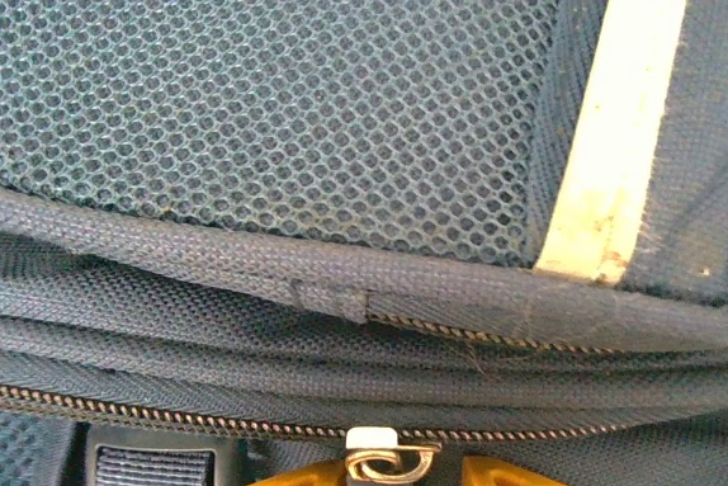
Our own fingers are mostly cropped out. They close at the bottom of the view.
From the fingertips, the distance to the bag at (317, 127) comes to 0.065 metres.
